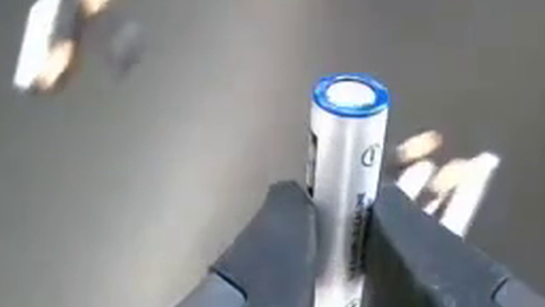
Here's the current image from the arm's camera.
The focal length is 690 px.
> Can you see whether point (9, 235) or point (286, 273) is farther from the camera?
point (9, 235)
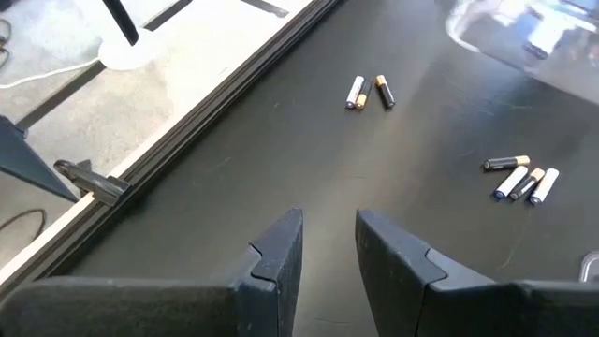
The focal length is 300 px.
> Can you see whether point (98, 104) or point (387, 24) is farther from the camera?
point (98, 104)
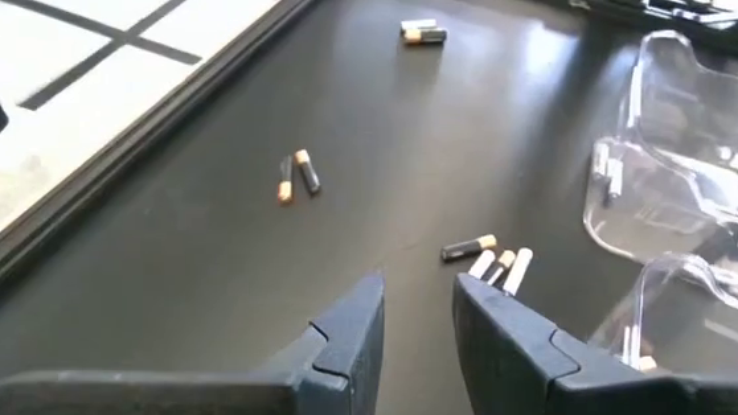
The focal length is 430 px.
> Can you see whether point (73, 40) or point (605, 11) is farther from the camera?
point (73, 40)
